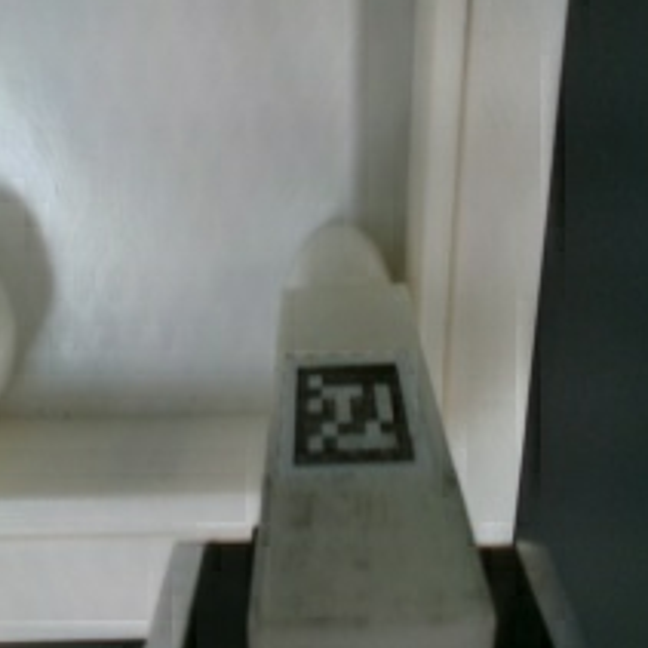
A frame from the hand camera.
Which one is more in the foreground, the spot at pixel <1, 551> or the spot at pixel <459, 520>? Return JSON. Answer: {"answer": "spot at pixel <459, 520>"}
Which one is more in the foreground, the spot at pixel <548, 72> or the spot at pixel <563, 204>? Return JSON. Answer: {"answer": "spot at pixel <548, 72>"}
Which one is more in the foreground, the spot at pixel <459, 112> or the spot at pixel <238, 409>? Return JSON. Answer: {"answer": "spot at pixel <459, 112>"}
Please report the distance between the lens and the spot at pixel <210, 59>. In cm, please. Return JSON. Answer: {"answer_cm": 13.1}
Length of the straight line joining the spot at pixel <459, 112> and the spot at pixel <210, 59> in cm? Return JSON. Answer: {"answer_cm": 6.6}
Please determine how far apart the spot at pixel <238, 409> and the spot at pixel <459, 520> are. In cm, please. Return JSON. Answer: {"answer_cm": 9.9}
